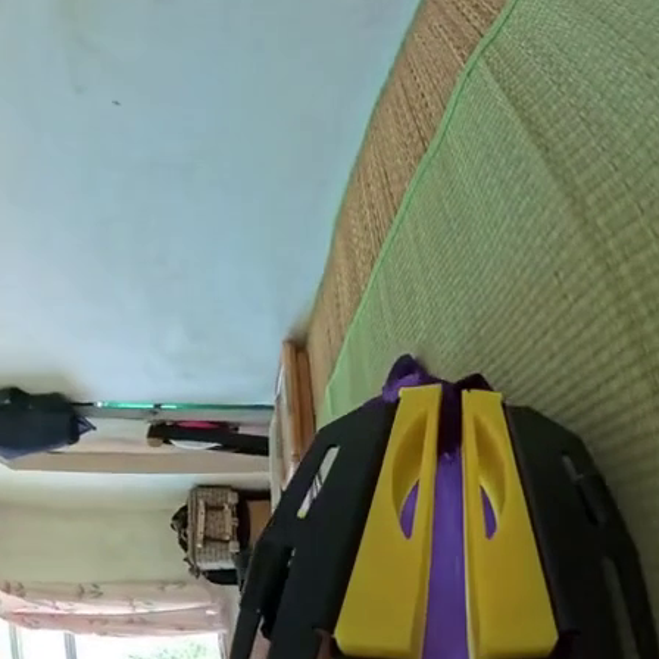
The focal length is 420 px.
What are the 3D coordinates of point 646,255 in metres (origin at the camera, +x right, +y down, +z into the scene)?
(0.147, -0.042, 0.160)

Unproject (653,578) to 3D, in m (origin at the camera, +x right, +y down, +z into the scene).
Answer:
(0.141, 0.111, 0.124)

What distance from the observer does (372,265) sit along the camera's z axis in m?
0.656

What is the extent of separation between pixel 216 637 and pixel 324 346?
3383 mm

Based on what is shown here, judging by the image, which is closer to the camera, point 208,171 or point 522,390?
point 522,390

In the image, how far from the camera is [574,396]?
0.202 m

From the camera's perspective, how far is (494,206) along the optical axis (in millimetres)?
310

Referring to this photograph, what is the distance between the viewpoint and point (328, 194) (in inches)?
35.57

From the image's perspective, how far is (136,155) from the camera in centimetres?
79.7

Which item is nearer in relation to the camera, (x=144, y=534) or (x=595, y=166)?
(x=595, y=166)

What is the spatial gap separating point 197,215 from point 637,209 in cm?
91.9

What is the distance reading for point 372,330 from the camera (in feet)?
2.074

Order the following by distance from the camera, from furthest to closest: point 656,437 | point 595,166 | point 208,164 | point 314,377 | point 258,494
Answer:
point 258,494, point 314,377, point 208,164, point 595,166, point 656,437

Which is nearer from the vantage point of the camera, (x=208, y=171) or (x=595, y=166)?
(x=595, y=166)

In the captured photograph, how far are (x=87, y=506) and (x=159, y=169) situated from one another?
358.5 centimetres

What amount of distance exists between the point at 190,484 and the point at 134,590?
1340mm

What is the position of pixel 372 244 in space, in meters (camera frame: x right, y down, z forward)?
(0.065, -0.136, 0.666)

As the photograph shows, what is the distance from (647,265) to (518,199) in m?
0.134

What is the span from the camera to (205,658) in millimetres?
3019

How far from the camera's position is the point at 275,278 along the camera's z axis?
1137 millimetres

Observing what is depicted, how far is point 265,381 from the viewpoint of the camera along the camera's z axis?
1.640 m

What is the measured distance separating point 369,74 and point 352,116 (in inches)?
3.60

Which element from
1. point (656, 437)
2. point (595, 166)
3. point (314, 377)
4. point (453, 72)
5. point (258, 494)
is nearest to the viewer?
point (656, 437)
